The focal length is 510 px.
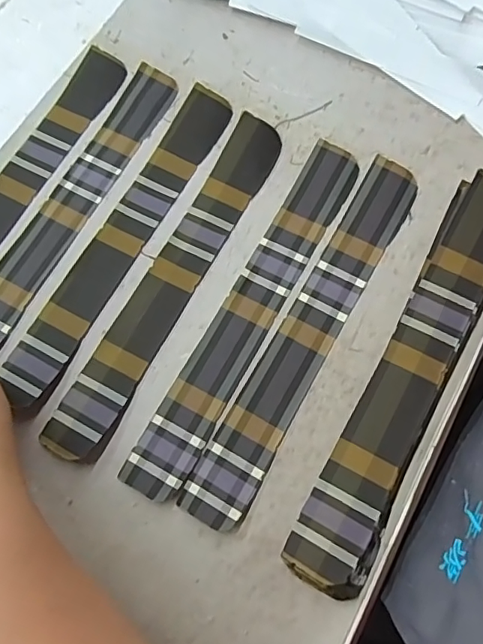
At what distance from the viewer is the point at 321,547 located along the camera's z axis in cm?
27.0

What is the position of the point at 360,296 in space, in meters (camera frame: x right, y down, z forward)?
(0.077, -0.017, 0.329)

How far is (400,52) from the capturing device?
0.38 m

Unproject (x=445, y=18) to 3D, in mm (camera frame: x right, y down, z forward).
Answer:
(150, -223, 372)

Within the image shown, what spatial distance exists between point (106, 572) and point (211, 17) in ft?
1.35

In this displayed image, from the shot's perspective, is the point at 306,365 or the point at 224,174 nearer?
the point at 306,365

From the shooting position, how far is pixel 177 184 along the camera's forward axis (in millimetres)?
364

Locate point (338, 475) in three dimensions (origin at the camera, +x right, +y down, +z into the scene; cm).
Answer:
(5.5, 8.6, 28.4)

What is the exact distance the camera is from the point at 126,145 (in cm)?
37.5

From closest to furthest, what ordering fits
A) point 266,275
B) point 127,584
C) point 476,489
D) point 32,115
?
1. point 476,489
2. point 127,584
3. point 266,275
4. point 32,115

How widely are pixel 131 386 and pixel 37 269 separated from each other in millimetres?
109

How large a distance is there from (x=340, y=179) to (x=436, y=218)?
0.232 feet

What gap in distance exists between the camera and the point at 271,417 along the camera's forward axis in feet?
1.01

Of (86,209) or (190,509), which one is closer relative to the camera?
(190,509)

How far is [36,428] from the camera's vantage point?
309mm

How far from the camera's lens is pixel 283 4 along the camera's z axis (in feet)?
1.29

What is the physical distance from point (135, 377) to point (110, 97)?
0.22 metres

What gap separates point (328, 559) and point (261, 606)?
1.86 inches

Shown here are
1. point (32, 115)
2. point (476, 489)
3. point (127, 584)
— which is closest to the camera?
point (476, 489)

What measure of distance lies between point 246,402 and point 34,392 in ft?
0.43

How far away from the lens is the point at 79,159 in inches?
14.68

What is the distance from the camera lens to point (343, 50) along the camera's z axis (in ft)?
1.27
